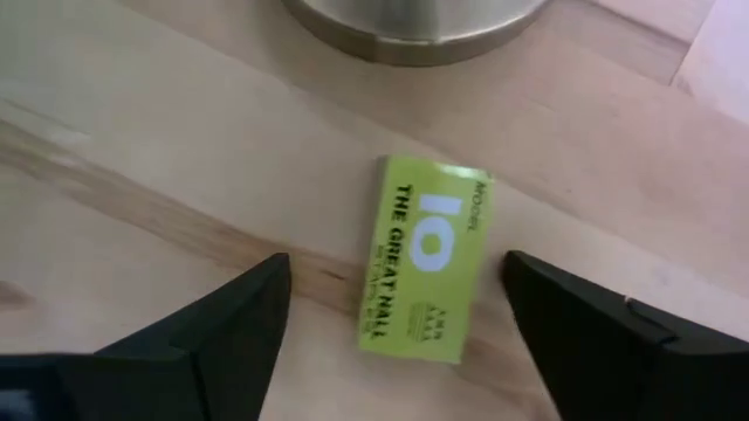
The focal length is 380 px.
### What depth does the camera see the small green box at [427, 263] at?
Approximately 9.7cm

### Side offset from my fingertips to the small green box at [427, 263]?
0.3cm right

